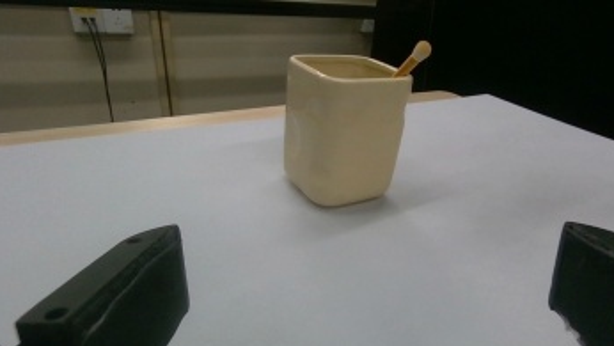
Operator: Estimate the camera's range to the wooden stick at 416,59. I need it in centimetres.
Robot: 29.1 cm
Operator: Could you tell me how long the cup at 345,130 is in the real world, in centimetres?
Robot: 13.6 cm
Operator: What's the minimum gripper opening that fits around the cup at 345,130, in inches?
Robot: 3.8 in
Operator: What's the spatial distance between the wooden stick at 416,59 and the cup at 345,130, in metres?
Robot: 0.078 m
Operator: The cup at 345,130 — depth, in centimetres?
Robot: 28.5 cm
